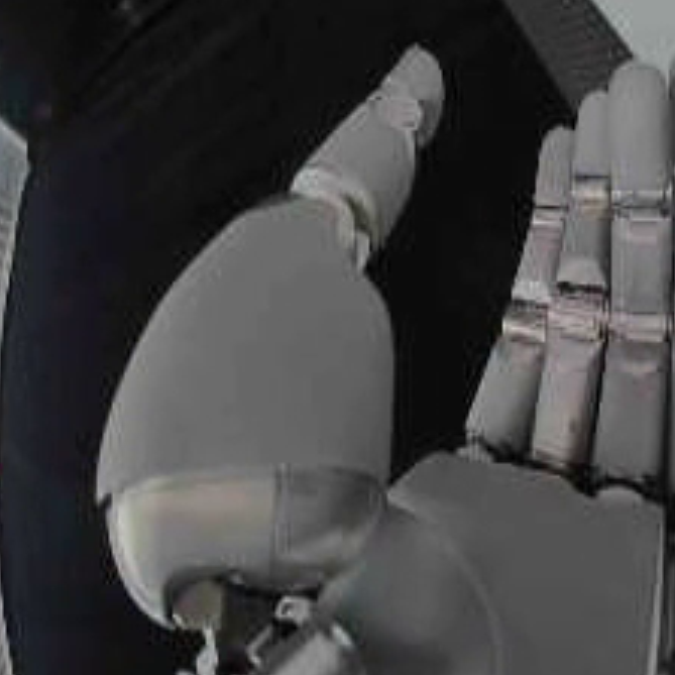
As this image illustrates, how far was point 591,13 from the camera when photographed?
0.615 ft

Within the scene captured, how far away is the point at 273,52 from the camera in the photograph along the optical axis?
3.458ft

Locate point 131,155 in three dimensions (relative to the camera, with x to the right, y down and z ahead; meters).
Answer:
(-0.683, -0.425, 1.237)

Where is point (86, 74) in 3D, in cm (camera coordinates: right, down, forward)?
(-115.6, -82.6, 154.4)

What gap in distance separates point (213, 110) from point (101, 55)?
94.3 centimetres

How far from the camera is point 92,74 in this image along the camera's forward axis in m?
1.530

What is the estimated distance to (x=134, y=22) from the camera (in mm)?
1474

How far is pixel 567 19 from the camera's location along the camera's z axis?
0.220 m

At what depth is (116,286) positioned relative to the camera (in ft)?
3.631

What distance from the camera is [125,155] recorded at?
1.253m

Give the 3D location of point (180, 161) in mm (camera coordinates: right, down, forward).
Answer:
(-459, -371, 1116)

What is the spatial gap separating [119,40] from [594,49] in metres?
1.900

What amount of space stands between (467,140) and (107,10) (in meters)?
1.654

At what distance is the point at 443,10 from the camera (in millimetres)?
854

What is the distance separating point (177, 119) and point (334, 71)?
53.2 cm

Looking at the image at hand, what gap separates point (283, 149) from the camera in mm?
950
